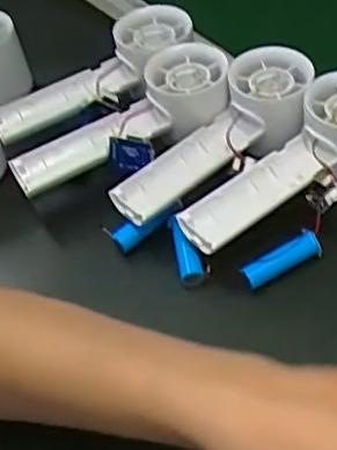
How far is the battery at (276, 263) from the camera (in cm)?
39.2
